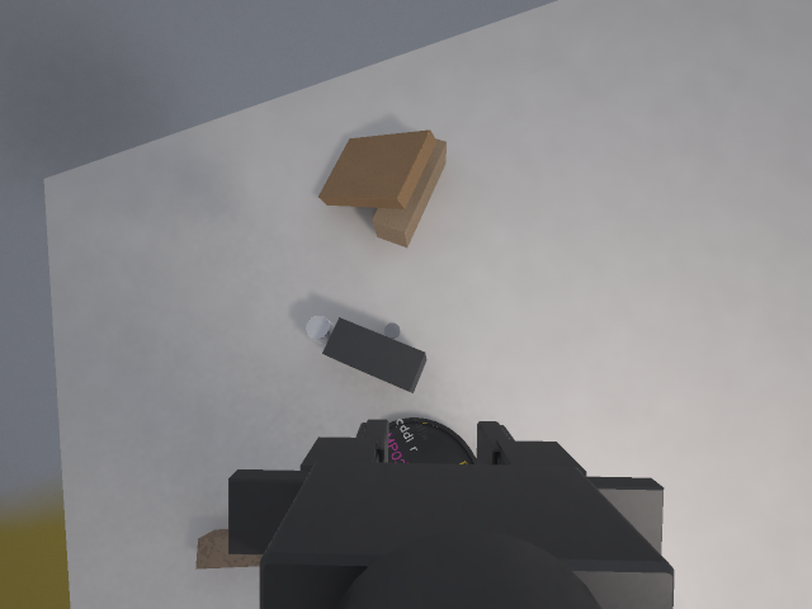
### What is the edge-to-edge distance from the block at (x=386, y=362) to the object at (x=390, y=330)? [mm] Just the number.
7

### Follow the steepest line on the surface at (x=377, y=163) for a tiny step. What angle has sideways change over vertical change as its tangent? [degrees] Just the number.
63

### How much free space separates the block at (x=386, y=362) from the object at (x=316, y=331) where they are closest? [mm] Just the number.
11

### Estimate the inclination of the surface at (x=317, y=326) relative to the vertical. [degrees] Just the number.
90

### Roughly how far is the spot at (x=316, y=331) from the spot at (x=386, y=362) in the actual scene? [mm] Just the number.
92

